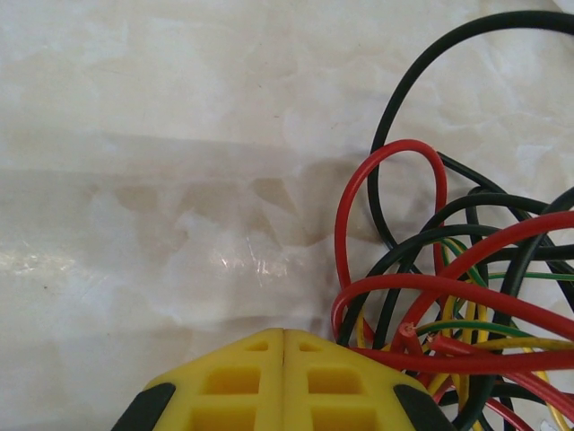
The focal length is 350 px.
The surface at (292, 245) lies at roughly 4.1 inches from the camera.
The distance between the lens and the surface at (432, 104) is 4.9 inches.
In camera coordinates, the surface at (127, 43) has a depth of 3.6 inches.
